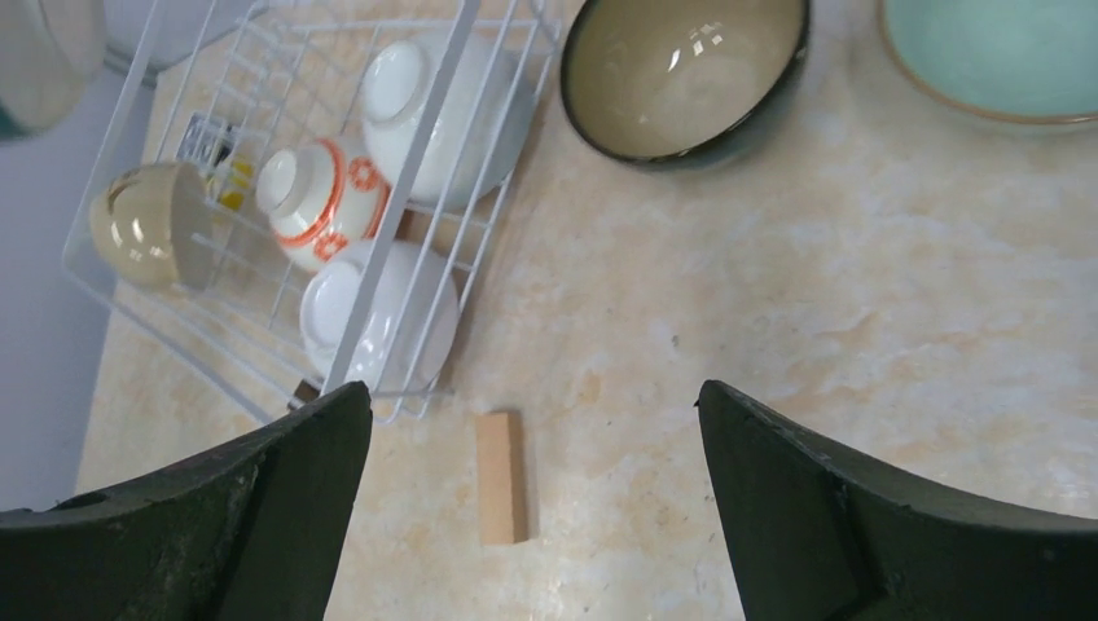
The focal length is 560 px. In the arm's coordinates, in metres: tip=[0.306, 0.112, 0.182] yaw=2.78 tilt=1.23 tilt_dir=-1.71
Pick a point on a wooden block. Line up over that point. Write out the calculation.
Wooden block: pixel (501, 472)
Going straight down, the gripper lands at: (712, 435)
Offset right in the image ~ -0.122 m
Offset up in the image ~ -0.017 m
Image right, in the arm's axes = (cos(yaw), sin(yaw)) = (cos(2.78), sin(2.78)) = (-0.935, 0.354)
Image up, in the arm's axes = (-sin(yaw), cos(yaw)) = (-0.354, -0.935)
Move = offset right * image right + offset up * image up = -0.122 * (-0.935, 0.354) + (-0.017) * (-0.354, -0.935) = (0.120, -0.027) m
Goal = tip + move = (0.306, 0.112) + (0.120, -0.027) = (0.426, 0.085) m
Distance to move = sqrt(0.120**2 + (-0.027)**2) = 0.123 m
Lined up before moving (within 0.02 m)? 0.123 >= 0.02, so no
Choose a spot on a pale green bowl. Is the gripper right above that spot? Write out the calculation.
Pale green bowl: pixel (996, 54)
Going straight down, the gripper lands at: (712, 435)
Offset right in the image ~ 0.142 m
Offset up in the image ~ 0.150 m
Image right, in the arm's axes = (cos(yaw), sin(yaw)) = (cos(2.78), sin(2.78)) = (-0.935, 0.354)
Image up, in the arm's axes = (-sin(yaw), cos(yaw)) = (-0.354, -0.935)
Move = offset right * image right + offset up * image up = 0.142 * (-0.935, 0.354) + 0.150 * (-0.354, -0.935) = (-0.186, -0.090) m
Goal = tip + move = (0.306, 0.112) + (-0.186, -0.090) = (0.120, 0.022) m
Distance to move = sqrt((-0.186)**2 + (-0.090)**2) = 0.207 m
Lined up (within 0.02 m)? 0.207 >= 0.02, so no
